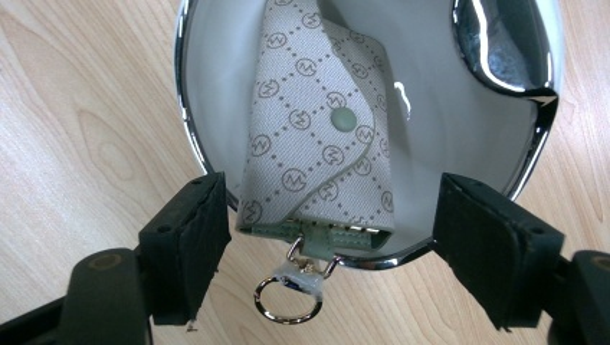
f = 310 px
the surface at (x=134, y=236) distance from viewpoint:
0.186 meters
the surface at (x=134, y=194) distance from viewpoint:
0.182 meters
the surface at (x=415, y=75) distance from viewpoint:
0.151 meters
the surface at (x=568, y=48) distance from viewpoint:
0.221 meters
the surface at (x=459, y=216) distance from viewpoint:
0.083 meters
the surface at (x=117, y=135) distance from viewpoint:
0.174 meters
